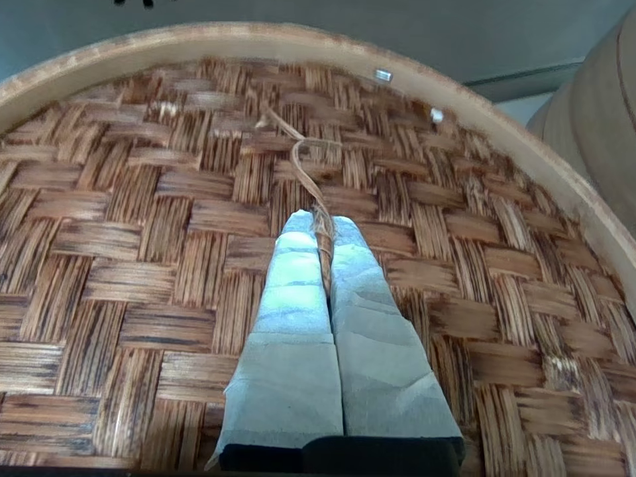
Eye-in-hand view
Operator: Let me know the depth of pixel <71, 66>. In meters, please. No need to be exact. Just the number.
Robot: 0.17
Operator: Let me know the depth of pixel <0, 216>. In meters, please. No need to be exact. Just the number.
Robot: 0.14
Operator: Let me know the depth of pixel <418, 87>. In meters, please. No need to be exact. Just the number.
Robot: 0.21
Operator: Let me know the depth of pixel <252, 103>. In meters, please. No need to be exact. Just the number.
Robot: 0.19
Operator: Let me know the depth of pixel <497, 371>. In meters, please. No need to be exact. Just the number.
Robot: 0.14
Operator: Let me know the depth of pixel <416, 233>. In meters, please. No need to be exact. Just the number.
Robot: 0.16
